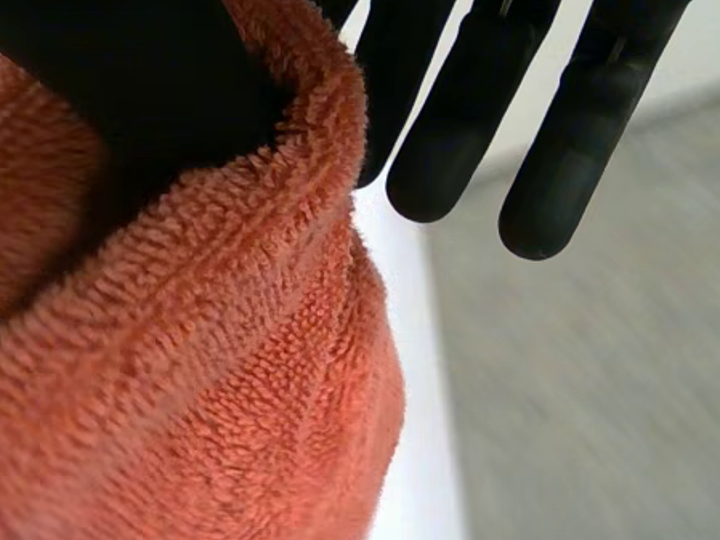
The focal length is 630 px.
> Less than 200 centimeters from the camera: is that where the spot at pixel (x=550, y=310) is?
Yes.
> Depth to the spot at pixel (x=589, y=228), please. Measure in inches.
31.5
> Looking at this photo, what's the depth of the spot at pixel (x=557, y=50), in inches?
31.8
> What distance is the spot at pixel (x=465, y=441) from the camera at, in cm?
72.3
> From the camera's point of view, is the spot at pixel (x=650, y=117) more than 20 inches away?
Yes.
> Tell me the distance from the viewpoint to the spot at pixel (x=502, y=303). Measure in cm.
79.6
